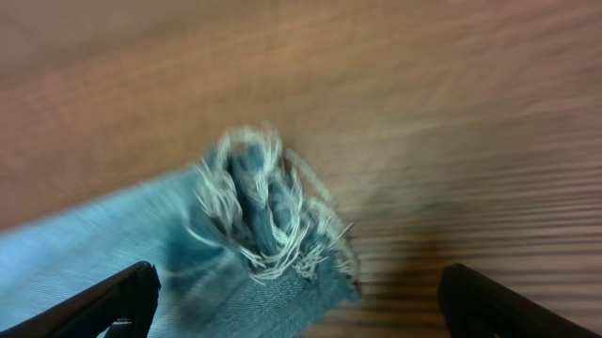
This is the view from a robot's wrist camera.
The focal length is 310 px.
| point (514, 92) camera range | 12.2 centimeters |
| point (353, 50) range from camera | 14.5 centimeters |
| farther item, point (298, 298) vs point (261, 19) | point (261, 19) |
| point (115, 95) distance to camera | 17.9 centimeters |
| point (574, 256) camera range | 10.4 centimeters |
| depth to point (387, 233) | 12.2 centimeters |
